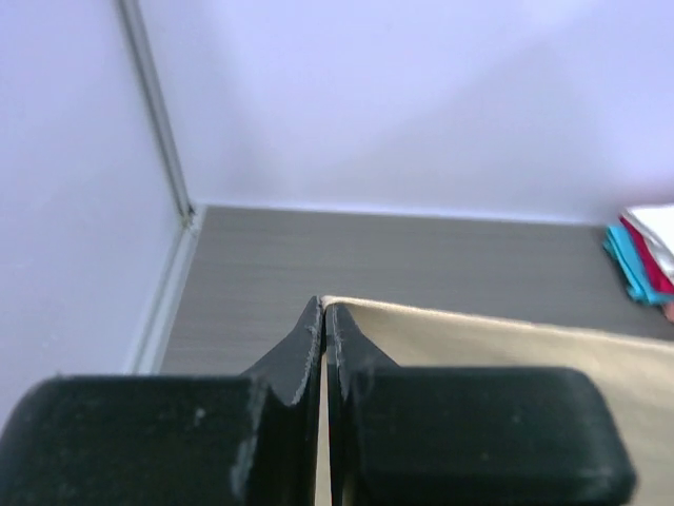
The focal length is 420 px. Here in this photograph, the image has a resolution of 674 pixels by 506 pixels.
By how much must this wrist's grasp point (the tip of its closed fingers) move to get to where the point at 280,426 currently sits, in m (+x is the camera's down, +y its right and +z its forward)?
(-0.001, -0.002, -0.107)

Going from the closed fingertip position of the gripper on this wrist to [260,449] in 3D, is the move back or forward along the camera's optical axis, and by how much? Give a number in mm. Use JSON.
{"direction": "back", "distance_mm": 117}

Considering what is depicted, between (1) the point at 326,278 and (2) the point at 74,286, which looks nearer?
(2) the point at 74,286

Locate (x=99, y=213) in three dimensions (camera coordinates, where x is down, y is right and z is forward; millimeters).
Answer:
(-58, -330, 568)

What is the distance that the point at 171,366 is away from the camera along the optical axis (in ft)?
2.126

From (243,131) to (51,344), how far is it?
0.476 m

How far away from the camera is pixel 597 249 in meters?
0.870

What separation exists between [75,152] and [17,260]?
160mm

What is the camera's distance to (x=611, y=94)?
713 millimetres

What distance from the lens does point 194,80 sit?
69.8 centimetres

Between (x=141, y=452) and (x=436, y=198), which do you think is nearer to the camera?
(x=141, y=452)

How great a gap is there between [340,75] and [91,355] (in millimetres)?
573

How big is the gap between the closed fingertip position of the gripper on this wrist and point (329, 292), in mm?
611

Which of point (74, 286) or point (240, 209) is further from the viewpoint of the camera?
point (240, 209)

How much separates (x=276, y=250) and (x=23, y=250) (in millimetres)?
443

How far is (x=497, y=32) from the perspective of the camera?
639 millimetres

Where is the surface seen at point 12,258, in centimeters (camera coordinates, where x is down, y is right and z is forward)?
(0.3, -32.6, 40.8)

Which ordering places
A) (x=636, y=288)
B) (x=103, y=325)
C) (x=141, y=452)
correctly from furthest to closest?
(x=636, y=288) > (x=103, y=325) > (x=141, y=452)

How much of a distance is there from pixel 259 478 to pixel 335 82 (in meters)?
0.738

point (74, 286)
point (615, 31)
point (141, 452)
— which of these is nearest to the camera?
point (141, 452)

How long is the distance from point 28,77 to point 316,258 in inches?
20.20

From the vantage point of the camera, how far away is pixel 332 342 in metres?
0.101

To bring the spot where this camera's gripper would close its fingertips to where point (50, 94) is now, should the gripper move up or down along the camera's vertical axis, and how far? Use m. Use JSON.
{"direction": "up", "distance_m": 0.196}

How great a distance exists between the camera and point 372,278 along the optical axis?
30.85 inches

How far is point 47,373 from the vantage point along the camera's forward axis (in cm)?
47.4

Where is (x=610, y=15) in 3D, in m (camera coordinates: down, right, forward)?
(-0.364, 0.413, 0.621)

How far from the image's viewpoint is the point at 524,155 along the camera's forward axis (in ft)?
2.654
